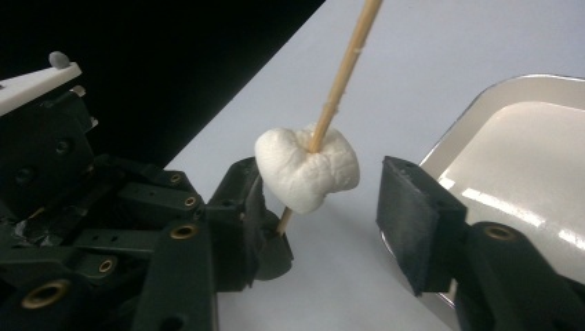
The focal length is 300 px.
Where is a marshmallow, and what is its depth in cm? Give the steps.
Position in the image: (304, 175)
Opposite edges: (267, 184), (345, 139)
Size in pixels = √((345 − 267)² + (184 − 139)²) = 90 px
Actual size ≈ 2.5 cm
Depth = focal length × actual size / size in pixels = 300 × 2.5 / 90 = 8.3 cm
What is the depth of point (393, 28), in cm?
33.4
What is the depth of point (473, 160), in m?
0.199
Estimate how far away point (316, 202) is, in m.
0.081
